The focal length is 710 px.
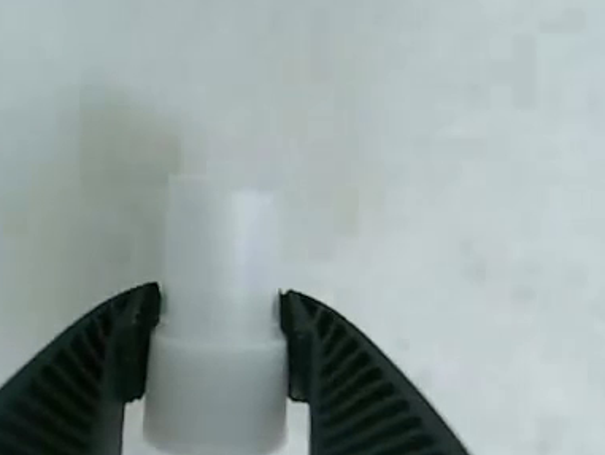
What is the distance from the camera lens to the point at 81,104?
0.14 m

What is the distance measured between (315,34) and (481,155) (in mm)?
42

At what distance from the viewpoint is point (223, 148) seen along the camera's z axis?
14.5cm

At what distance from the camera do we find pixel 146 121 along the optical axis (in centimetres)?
14.3

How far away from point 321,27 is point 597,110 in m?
0.06

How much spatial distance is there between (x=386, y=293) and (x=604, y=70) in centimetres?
6.2

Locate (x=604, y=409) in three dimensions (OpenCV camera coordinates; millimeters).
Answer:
(63, 38, 155)

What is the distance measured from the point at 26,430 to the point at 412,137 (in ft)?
0.30

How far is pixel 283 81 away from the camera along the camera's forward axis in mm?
144

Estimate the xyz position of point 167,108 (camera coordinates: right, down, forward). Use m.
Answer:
(-0.027, -0.024, 0.143)

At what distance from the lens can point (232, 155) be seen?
14.5 cm

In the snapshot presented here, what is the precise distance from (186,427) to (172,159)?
0.06m

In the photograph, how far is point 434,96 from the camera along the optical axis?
5.78 inches

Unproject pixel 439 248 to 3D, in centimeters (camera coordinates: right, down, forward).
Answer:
(2.8, 0.4, 15.0)

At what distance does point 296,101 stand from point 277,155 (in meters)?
0.01

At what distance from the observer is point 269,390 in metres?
0.12

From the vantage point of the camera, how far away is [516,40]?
147 mm

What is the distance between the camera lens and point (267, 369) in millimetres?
120
